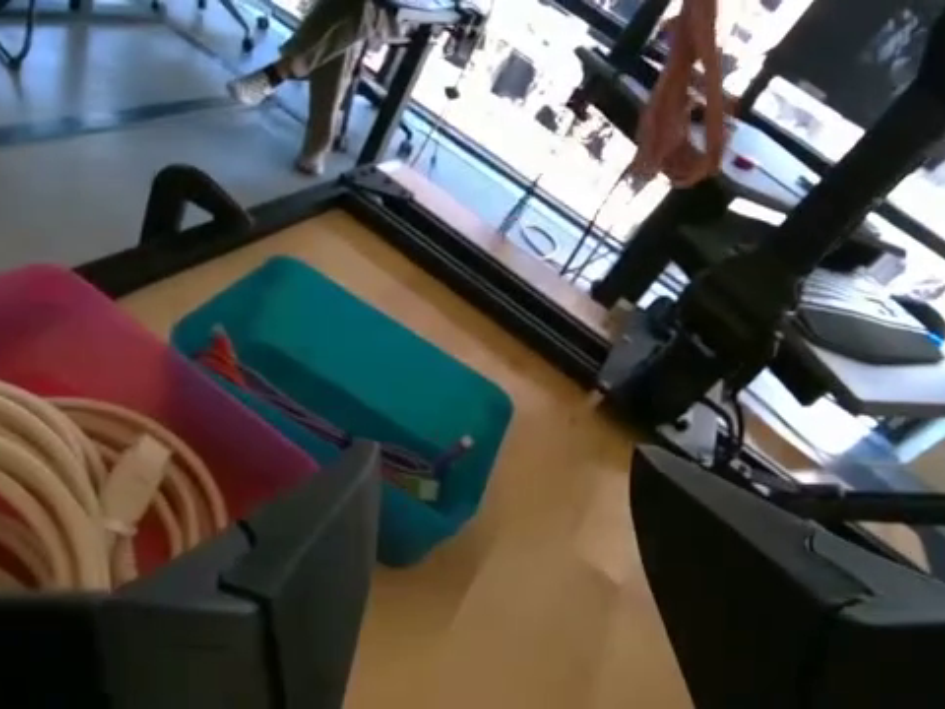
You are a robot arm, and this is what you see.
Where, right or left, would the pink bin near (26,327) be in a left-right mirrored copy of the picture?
right
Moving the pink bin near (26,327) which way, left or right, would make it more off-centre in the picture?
left
